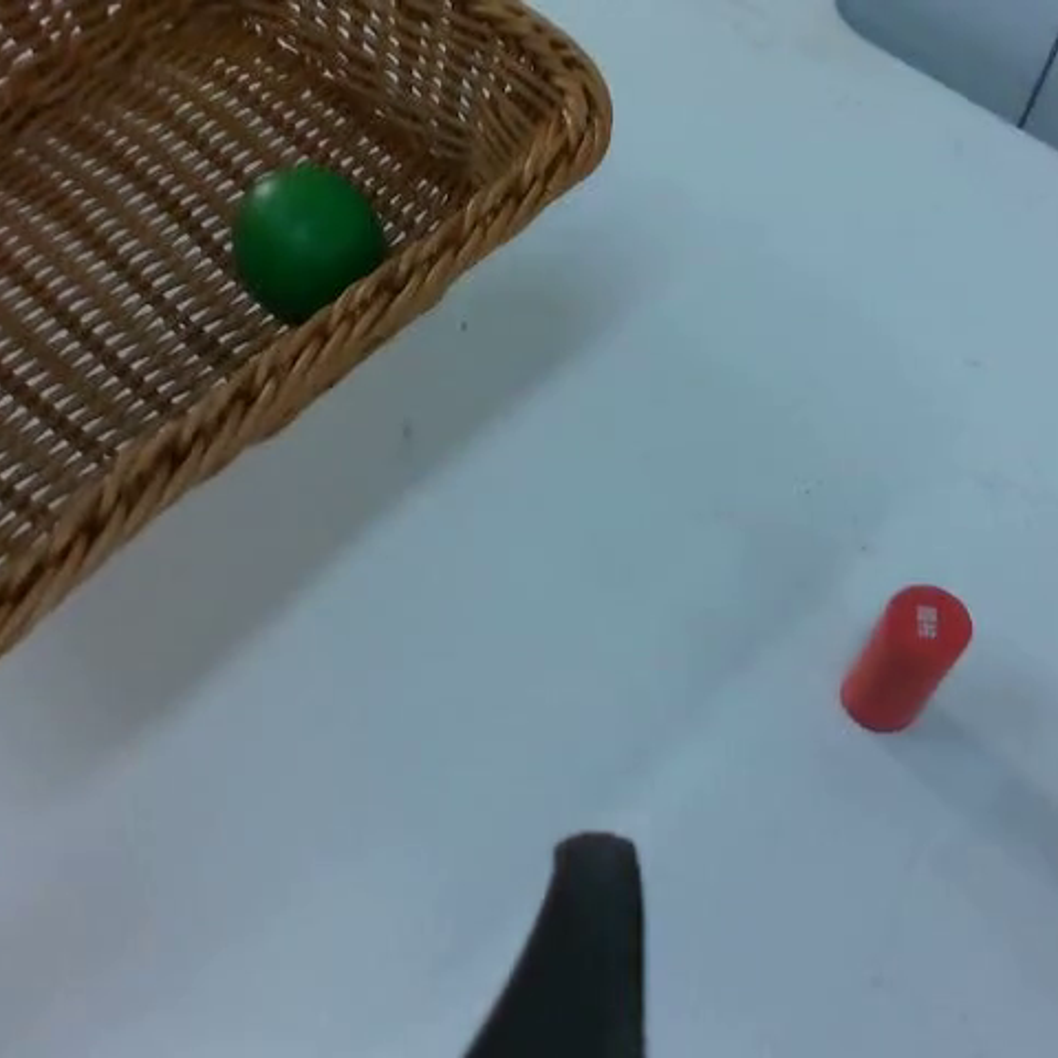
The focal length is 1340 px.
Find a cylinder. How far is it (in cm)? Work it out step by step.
Position in the image: (909, 657)
Endpoints: (872, 635), (938, 682)
Apparent size = √((938 - 872)² + (682 - 635)²) = 81 px
Real size ≈ 2.7 cm
Distance from the camera = focal length · real size / apparent size = 1340 · 2.7 / 81 = 44.7 cm
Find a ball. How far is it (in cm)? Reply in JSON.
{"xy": [307, 241], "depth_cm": 45.7}
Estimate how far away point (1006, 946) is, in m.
0.456
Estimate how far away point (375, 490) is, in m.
0.535
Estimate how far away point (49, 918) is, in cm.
44.3
